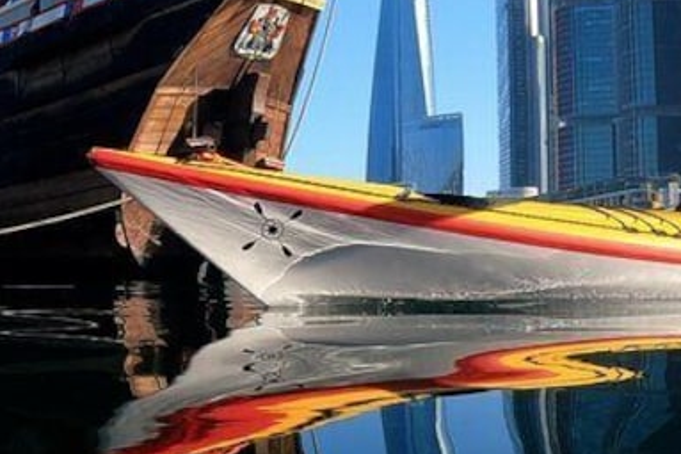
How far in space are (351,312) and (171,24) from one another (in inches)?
295

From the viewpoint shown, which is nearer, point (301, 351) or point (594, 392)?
point (594, 392)

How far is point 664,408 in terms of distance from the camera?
3040 millimetres

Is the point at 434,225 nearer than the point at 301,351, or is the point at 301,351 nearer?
the point at 301,351

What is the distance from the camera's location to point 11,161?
14334 mm

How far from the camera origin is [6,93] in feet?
47.7

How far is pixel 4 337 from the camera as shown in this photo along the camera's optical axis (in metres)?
5.24

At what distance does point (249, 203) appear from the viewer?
6571mm

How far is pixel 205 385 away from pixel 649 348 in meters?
2.44

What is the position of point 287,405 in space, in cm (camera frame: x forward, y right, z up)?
(319, -19, -65)

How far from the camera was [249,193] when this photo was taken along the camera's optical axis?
6520mm

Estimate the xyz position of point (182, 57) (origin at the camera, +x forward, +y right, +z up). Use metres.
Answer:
(12.59, -2.30, 2.48)

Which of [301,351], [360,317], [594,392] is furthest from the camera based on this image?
[360,317]

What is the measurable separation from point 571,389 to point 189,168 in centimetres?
393

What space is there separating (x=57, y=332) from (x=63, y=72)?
9.15 m

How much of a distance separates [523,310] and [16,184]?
10247 millimetres

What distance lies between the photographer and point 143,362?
4391 mm

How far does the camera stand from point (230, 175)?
6558mm

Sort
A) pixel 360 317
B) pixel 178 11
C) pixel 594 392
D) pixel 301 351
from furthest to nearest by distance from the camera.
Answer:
pixel 178 11, pixel 360 317, pixel 301 351, pixel 594 392

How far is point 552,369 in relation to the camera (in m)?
3.96

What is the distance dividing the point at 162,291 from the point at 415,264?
5672 mm

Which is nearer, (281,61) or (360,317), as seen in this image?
(360,317)

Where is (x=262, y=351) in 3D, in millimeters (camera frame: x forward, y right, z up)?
(4718, -417, -670)
